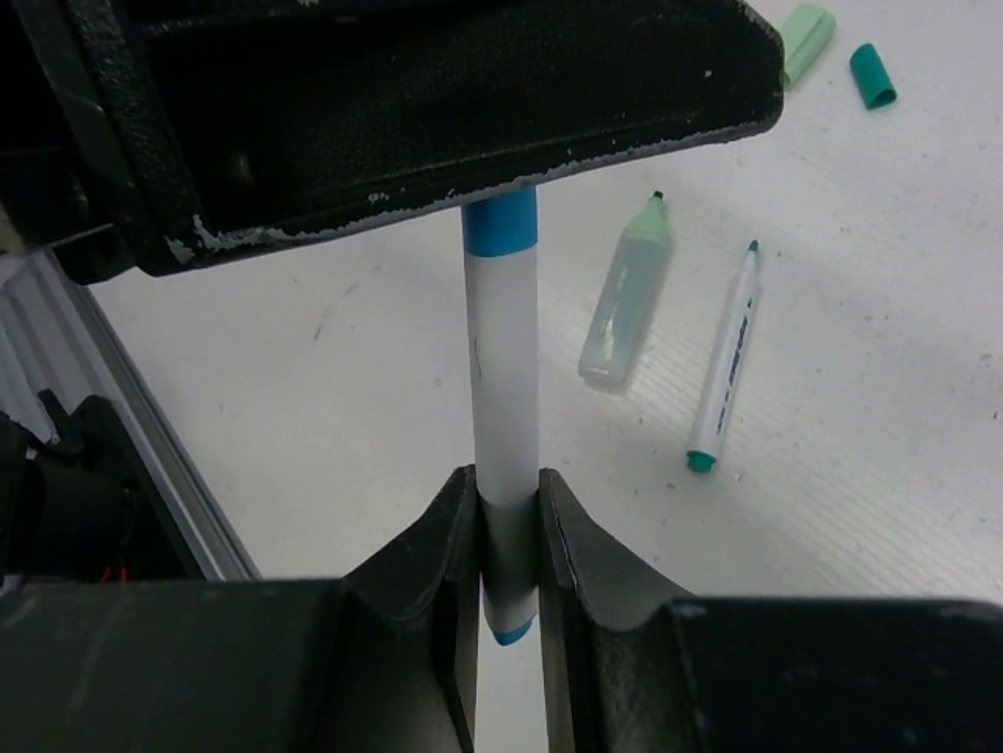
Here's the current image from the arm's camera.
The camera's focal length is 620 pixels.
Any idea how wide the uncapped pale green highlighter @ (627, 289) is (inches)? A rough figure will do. The uncapped pale green highlighter @ (627, 289): about 1 in.
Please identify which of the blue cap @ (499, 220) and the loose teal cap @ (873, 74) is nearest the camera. The blue cap, by the look of it.
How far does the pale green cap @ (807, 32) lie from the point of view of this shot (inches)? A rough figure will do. It's roughly 12 in from the lens.
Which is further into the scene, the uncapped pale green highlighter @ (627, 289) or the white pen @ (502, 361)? The uncapped pale green highlighter is deeper.
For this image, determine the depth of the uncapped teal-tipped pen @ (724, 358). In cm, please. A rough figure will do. Its depth is about 27 cm.
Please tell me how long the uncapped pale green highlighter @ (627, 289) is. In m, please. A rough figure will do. Around 0.10 m long.
